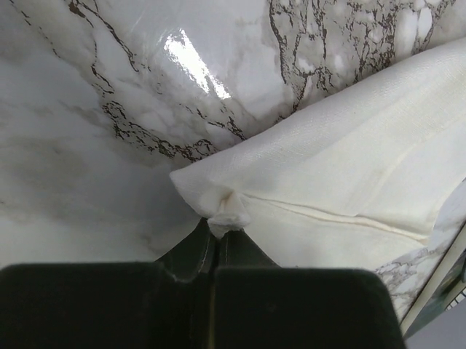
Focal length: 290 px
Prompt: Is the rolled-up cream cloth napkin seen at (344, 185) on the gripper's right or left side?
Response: right

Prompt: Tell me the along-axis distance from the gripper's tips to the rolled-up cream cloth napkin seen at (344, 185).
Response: approximately 4.0 cm

